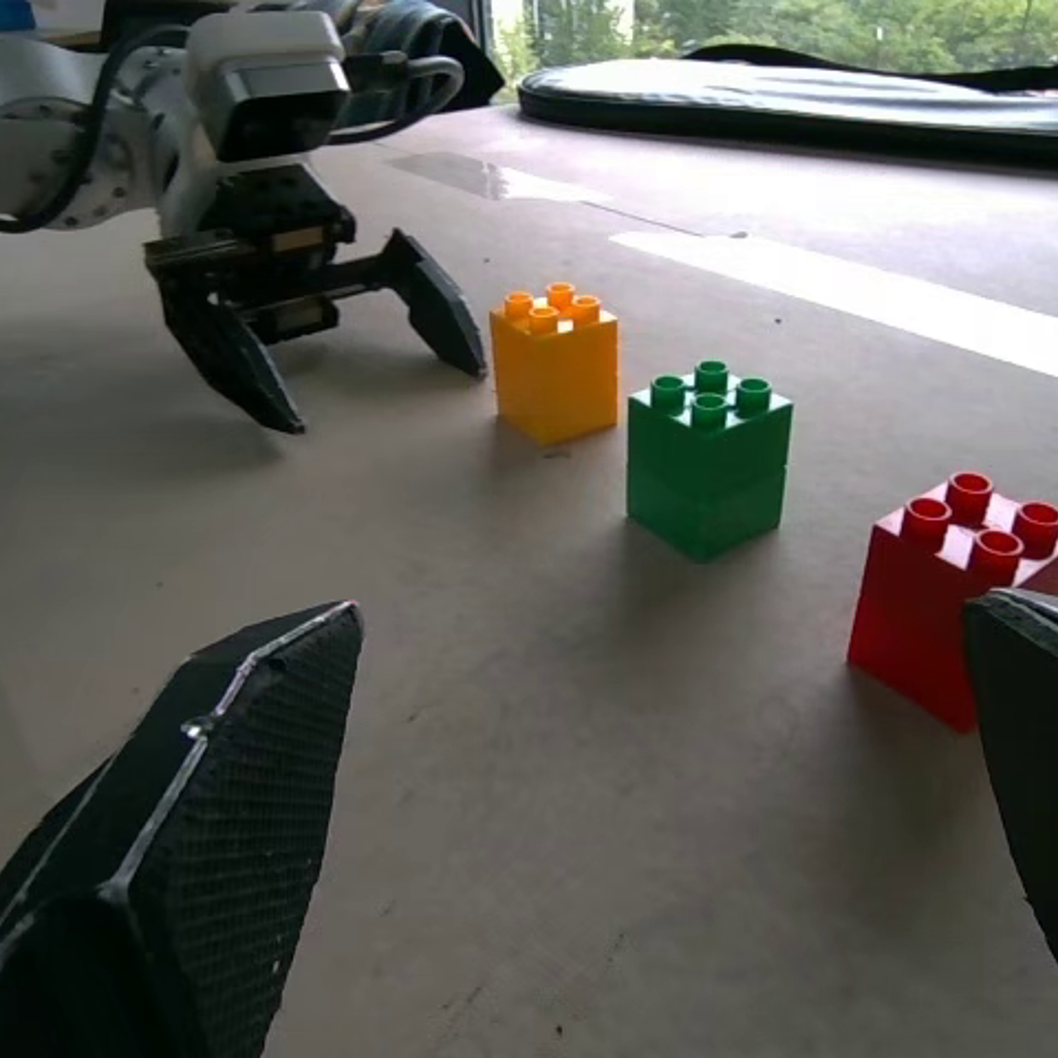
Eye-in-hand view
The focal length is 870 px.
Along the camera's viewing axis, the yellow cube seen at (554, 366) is 27.7 centimeters out.
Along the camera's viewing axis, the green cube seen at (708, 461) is 21.7 centimeters out.
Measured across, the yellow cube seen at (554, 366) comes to 4.3 centimeters.
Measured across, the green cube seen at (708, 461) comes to 4.4 centimeters.
